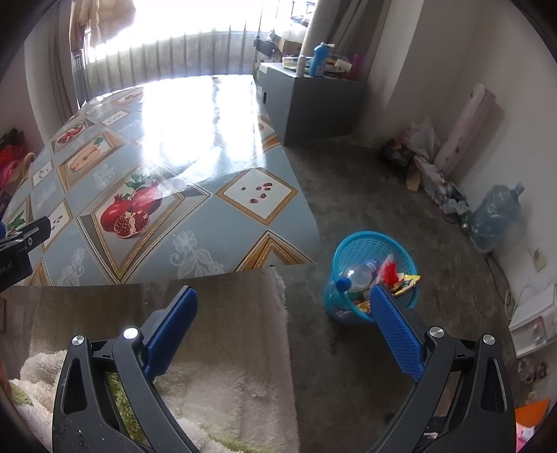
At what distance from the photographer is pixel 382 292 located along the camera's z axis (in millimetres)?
99

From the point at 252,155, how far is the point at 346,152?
1046 mm

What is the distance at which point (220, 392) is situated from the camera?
0.164m

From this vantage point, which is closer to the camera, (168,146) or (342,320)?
(168,146)

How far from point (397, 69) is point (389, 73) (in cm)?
6.7

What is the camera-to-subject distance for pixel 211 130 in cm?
29.6

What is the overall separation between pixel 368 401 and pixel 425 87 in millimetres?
1605

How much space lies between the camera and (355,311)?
421 mm

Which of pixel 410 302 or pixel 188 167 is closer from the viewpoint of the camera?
pixel 188 167

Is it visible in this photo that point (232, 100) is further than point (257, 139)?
Yes

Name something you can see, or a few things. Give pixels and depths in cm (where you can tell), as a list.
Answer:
- grey cabinet (313, 101): 95.1 cm
- blue mesh waste basket (400, 251)
- large water jug (494, 216)
- plastic bottle (355, 275)

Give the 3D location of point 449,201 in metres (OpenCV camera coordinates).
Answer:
(0.948, -0.163, 0.961)

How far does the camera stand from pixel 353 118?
1197 mm

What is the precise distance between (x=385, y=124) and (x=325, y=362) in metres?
1.310

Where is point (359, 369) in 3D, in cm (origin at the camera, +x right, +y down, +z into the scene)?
(22.7, 42.8, 52.5)

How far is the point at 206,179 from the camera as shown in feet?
0.753

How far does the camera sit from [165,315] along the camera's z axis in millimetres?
78

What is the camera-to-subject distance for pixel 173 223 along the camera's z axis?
189 millimetres
